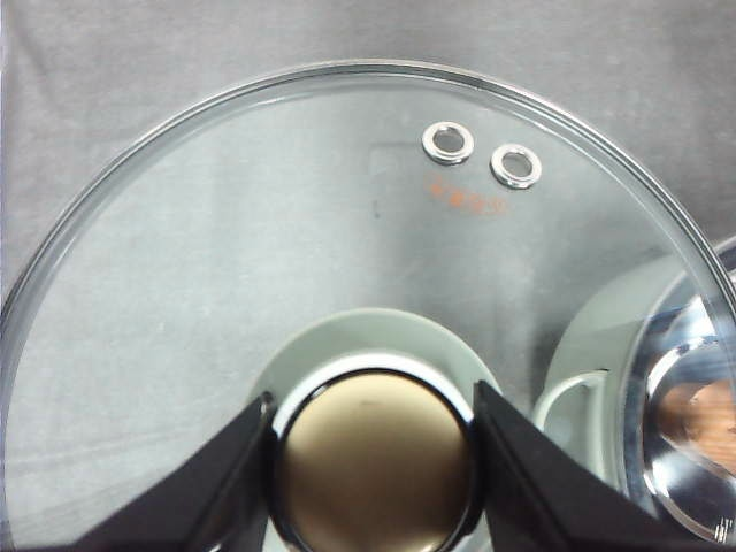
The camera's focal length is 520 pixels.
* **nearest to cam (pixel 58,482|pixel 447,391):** Pixel 447,391.
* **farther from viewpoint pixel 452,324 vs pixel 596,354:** Pixel 452,324.
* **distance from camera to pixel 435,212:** 42.3 cm.
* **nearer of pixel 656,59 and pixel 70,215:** Pixel 70,215.
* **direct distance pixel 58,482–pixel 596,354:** 37.8 cm.
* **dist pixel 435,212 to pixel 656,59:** 23.0 cm.
